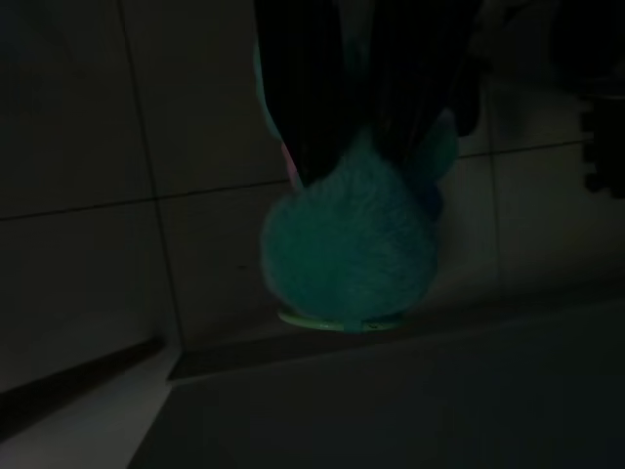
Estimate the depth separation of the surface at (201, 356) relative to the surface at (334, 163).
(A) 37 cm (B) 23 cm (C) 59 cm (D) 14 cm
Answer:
C
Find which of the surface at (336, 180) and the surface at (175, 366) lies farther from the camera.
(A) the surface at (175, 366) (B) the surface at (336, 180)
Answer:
A
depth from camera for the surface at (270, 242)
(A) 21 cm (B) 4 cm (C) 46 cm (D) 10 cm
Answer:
D
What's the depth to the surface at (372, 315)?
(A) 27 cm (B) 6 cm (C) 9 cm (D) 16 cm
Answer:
C
